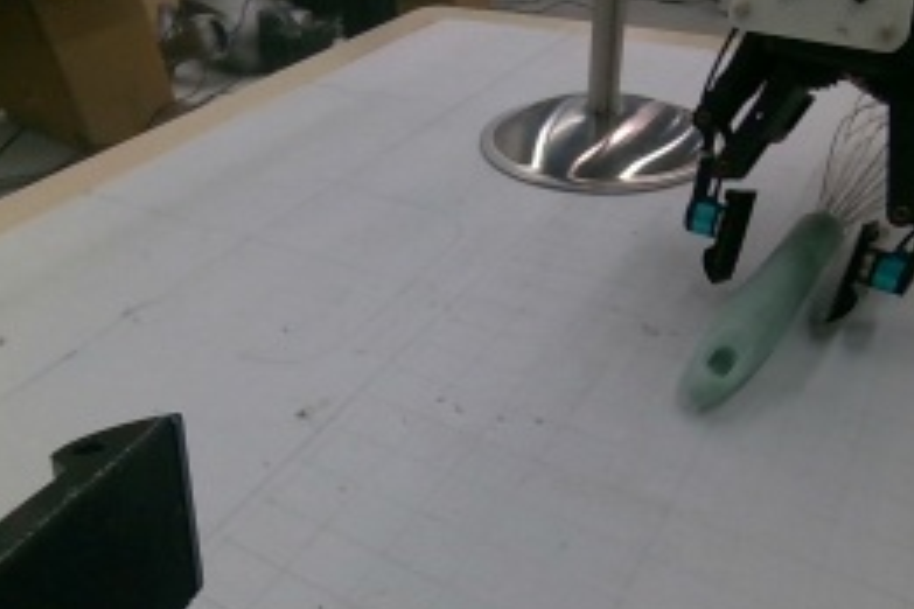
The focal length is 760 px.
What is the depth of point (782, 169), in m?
0.439
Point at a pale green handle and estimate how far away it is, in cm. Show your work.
Position in the image: (737, 344)
Edges: (738, 293), (786, 328)
Size in pixels = sqrt((786 - 738)^2 + (328 - 293)^2) = 59 px
Actual size: about 2.3 cm
Depth = focal length * actual size / size in pixels = 760 * 2.3 / 59 = 29.6 cm
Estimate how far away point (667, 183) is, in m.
0.424
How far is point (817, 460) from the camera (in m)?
0.264
